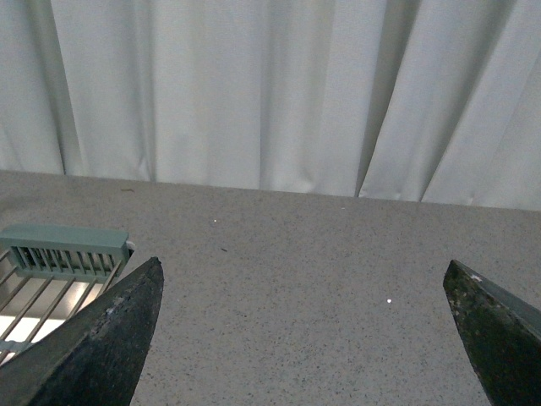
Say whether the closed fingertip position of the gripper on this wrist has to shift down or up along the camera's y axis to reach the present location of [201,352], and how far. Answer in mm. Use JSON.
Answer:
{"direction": "down", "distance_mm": 140}

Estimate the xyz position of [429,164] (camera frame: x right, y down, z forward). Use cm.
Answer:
(30.3, -8.3, 63.6)

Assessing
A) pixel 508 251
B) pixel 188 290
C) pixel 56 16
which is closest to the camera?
pixel 188 290

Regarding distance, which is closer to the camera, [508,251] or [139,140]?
[508,251]

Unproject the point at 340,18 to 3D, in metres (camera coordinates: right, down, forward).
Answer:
(0.103, -0.278, 0.490)

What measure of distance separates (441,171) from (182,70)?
1.625ft

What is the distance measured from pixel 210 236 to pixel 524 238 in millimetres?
553

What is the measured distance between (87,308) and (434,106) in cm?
62.6

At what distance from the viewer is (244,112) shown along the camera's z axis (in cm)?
58.4

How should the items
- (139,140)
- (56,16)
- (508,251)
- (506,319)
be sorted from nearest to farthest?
(506,319) → (56,16) → (508,251) → (139,140)

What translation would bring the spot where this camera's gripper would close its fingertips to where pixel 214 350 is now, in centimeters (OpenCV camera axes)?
(-7.2, 13.9, 27.7)

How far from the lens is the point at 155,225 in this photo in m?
0.562

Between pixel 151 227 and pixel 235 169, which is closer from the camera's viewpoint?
pixel 151 227

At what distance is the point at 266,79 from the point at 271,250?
0.931 feet

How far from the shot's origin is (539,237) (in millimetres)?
598

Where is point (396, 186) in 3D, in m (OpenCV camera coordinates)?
(0.248, -0.043, 0.660)

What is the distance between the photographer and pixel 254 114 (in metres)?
0.585

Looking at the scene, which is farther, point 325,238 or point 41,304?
point 325,238

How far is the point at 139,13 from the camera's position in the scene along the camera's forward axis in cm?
52.1

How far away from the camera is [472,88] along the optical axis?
1.800 ft

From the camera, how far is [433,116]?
1.917ft

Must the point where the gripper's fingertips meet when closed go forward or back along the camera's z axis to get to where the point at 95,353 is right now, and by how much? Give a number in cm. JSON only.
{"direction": "back", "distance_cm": 3.4}

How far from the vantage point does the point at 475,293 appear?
85 millimetres

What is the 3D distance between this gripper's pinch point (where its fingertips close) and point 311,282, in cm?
38.5

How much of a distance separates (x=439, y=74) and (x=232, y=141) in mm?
362

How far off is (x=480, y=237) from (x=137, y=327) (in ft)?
2.117

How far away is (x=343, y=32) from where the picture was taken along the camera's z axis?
50.0cm
